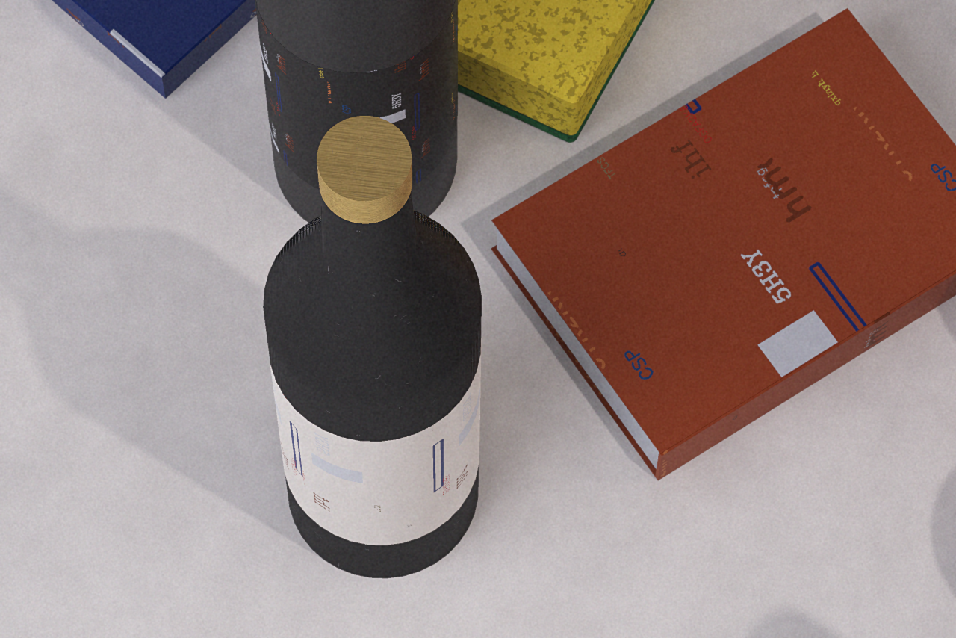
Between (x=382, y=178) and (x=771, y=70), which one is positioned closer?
(x=382, y=178)

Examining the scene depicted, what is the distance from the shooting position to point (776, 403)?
4.488 ft

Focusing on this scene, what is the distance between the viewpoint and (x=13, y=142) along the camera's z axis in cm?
141.6

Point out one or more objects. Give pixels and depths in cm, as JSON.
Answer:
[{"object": "book", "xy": [744, 242], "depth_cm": 136.9}]

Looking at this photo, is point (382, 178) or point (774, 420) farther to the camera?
point (774, 420)

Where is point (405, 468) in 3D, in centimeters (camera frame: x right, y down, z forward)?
(-2.6, 5.4, 123.4)

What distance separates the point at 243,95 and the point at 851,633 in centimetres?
33.8

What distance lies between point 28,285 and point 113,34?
0.111 meters

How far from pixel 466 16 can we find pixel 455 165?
6.2cm

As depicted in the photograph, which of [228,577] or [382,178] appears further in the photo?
[228,577]

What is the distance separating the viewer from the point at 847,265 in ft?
4.478

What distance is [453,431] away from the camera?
1230mm

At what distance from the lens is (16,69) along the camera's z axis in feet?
4.690

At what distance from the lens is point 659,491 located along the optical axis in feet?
4.454

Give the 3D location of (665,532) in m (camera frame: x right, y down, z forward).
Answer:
(0.074, 0.084, 1.351)

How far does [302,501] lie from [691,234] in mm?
196

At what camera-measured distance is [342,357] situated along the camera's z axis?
1158mm

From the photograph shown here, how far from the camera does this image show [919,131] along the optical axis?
1.389 meters
